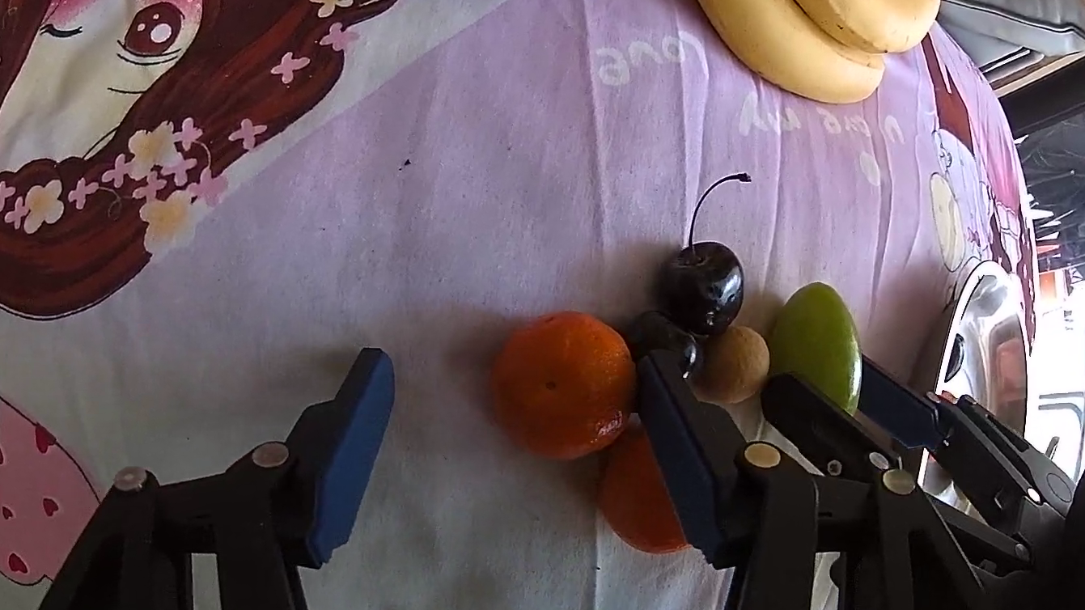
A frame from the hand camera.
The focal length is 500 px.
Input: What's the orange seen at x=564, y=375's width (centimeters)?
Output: 3.6
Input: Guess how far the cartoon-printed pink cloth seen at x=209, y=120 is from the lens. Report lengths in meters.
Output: 0.119
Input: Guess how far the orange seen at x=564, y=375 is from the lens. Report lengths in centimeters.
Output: 11.3
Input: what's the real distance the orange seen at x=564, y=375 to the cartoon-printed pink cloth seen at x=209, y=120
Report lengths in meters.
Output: 0.117
